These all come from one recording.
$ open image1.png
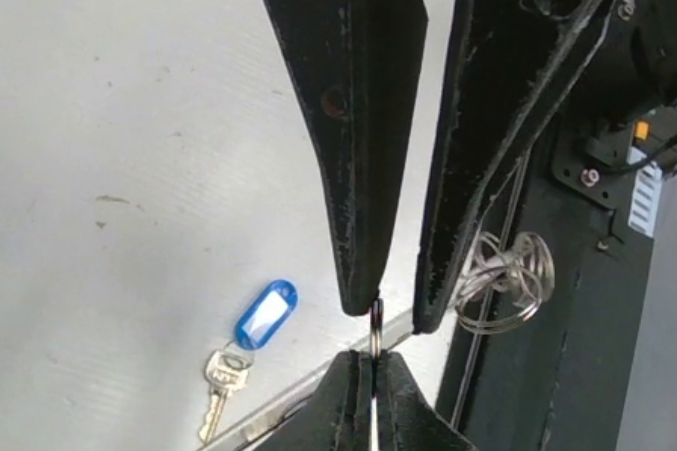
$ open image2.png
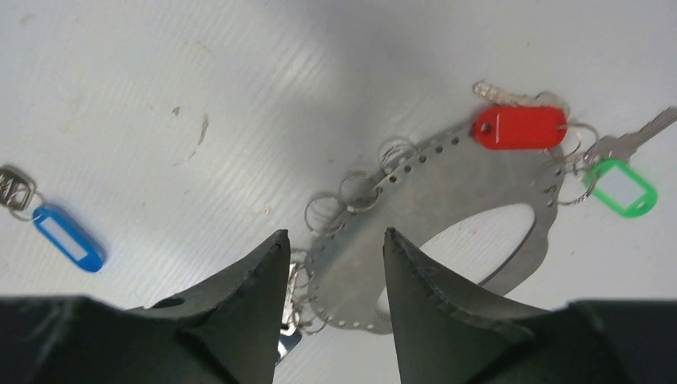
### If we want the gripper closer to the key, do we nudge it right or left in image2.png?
right

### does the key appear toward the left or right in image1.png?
left

